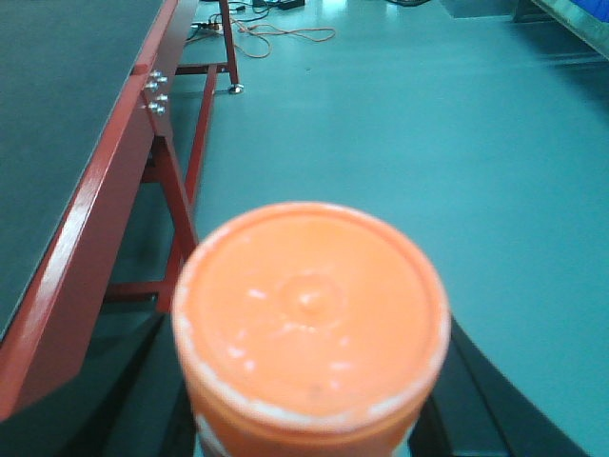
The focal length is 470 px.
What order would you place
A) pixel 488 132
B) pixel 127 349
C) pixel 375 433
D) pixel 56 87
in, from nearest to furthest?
pixel 375 433 < pixel 127 349 < pixel 56 87 < pixel 488 132

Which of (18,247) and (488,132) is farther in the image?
(488,132)

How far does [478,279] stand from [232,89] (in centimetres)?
157.1

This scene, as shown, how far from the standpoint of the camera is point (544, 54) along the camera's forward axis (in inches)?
101.35

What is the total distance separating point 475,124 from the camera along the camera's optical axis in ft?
6.807

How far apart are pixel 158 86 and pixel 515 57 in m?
2.269

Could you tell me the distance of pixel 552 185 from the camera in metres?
1.751

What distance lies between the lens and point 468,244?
1.569 metres

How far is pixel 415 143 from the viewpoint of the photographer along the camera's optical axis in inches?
78.86

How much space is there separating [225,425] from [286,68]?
2.661 metres

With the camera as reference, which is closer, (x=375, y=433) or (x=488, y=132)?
(x=375, y=433)

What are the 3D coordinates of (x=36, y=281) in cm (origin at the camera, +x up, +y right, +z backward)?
(-8.0, -27.9, -51.5)

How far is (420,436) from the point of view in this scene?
9.3cm

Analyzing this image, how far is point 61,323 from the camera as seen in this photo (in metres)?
0.520

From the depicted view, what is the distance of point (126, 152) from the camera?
0.764m

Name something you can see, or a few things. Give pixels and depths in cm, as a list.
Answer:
- large orange cylinder [311, 309]: 8.7 cm

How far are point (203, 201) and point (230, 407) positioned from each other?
69.85 inches

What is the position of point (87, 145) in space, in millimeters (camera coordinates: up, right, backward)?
(92, -303, -695)
